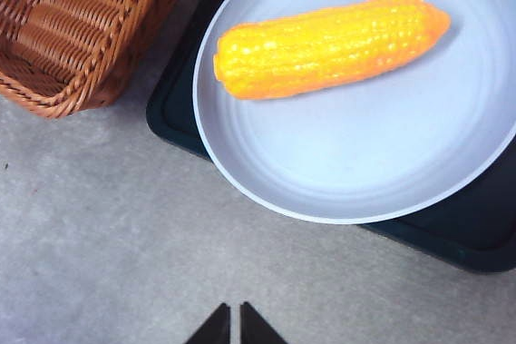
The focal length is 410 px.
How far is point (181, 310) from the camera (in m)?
0.28
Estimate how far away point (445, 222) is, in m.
0.23
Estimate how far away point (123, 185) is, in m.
0.32
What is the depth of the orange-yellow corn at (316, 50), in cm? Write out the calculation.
Real size ~ 13.9 cm
Edge pixels: (214, 69), (449, 26)
Apparent size = sqrt((449 - 214)**2 + (69 - 26)**2) = 239 px
Distance = focal length * real size / apparent size = 410 * 13.9 / 239 = 23.8 cm
